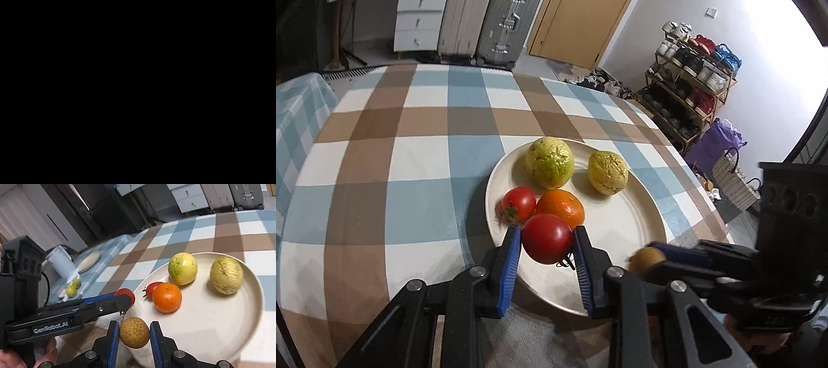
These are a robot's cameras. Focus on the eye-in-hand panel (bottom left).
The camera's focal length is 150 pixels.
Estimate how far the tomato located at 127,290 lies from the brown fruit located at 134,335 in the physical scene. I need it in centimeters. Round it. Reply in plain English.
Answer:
roughly 8 cm
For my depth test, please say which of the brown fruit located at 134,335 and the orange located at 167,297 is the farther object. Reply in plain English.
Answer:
My answer is the orange.
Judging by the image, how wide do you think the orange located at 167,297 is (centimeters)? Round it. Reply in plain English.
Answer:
I'd say 4 cm.
